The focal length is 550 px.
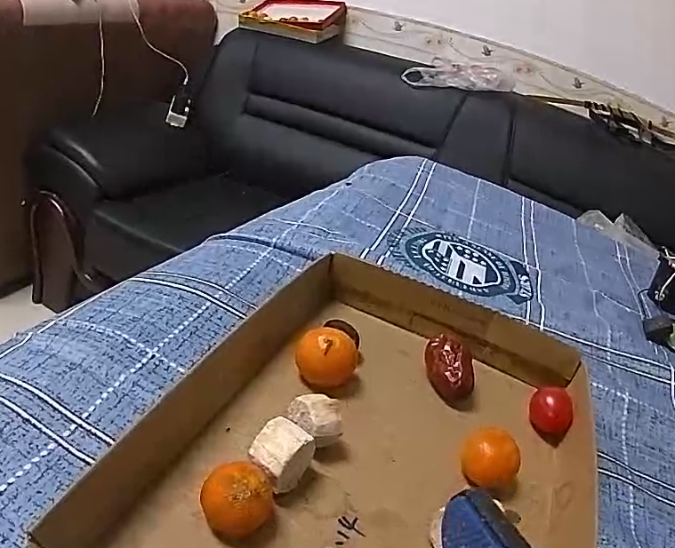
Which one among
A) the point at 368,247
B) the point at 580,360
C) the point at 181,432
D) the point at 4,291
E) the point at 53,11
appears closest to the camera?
the point at 181,432

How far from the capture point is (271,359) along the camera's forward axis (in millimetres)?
325

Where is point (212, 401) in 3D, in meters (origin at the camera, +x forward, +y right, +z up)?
(0.267, -0.062, -0.065)

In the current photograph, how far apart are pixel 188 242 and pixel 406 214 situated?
28.58 inches

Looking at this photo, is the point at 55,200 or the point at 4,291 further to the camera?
the point at 4,291

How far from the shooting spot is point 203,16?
1758mm

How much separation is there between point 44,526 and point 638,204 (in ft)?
4.902

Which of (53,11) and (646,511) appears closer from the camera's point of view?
(646,511)

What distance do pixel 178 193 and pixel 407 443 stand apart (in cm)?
128.9

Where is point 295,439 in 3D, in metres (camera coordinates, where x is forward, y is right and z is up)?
(0.233, -0.017, -0.072)

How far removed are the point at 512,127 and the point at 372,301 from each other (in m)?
1.177

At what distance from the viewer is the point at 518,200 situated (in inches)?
30.37

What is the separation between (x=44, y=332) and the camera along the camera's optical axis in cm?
28.8

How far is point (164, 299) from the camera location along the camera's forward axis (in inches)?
13.44

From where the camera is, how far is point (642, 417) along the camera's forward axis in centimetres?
36.5

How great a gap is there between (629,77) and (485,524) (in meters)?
1.709

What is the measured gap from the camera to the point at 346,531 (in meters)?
0.227

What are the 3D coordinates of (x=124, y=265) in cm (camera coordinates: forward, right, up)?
(126.4, -51.4, 2.7)

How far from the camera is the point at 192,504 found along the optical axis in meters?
0.218

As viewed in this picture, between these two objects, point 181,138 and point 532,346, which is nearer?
point 532,346

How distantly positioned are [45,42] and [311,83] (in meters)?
0.758

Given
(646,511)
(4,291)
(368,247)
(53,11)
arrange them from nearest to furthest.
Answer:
1. (646,511)
2. (368,247)
3. (53,11)
4. (4,291)

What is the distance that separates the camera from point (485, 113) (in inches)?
55.74
